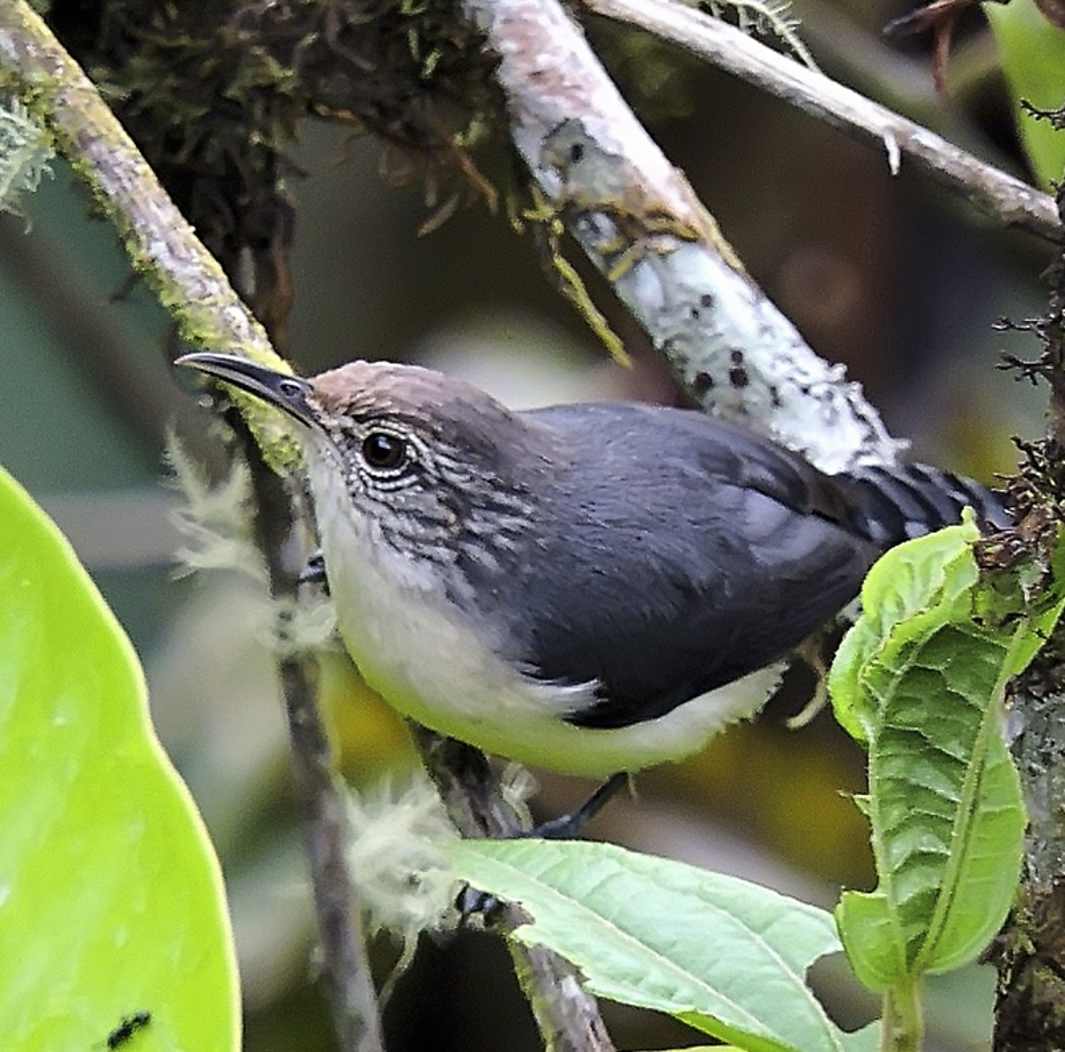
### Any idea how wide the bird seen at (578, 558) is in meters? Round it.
0.04 m

